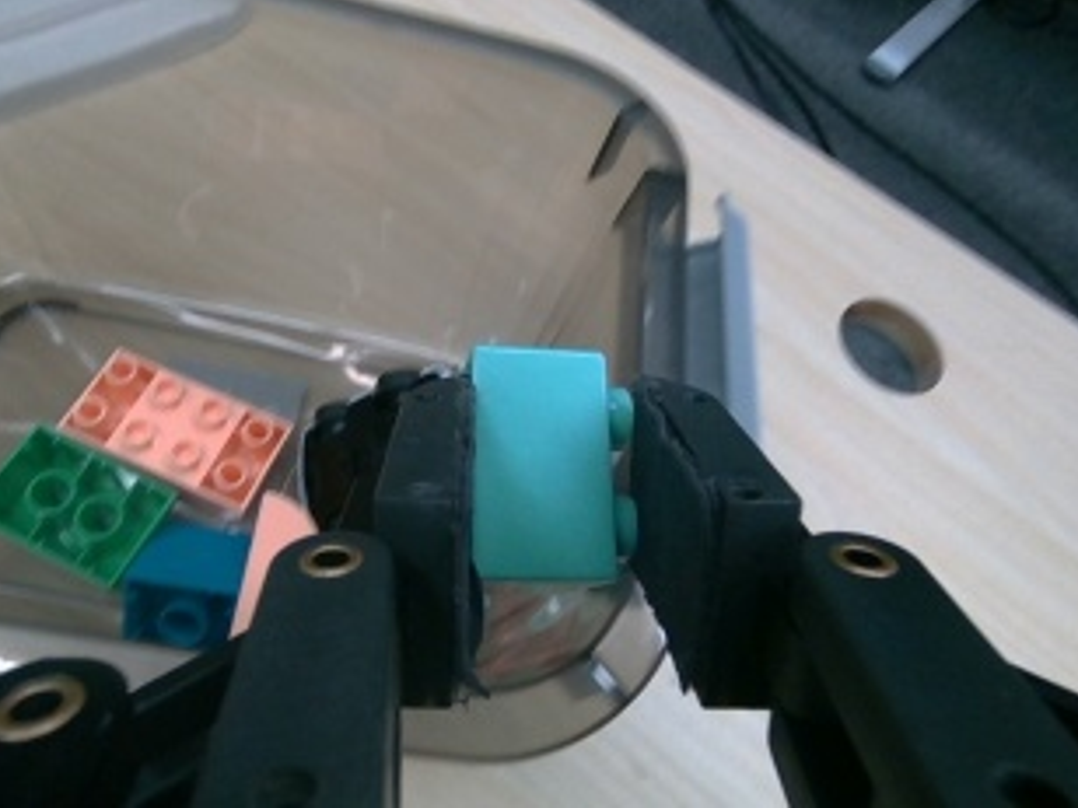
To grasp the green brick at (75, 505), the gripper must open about 3.1 cm.
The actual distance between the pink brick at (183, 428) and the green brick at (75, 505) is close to 3.7 cm.
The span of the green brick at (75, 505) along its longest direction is 4.8 cm.
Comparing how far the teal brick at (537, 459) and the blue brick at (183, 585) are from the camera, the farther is the blue brick.
